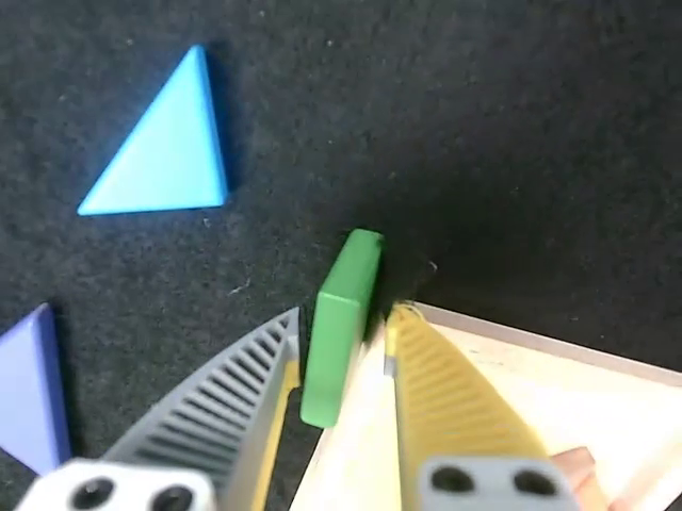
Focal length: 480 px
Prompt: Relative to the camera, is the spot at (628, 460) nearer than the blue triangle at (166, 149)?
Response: No.

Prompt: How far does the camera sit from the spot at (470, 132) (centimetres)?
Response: 10.5

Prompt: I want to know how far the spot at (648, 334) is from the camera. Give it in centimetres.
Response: 12.9

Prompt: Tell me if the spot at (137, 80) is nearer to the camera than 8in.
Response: Yes.

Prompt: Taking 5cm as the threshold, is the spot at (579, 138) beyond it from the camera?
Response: Yes.

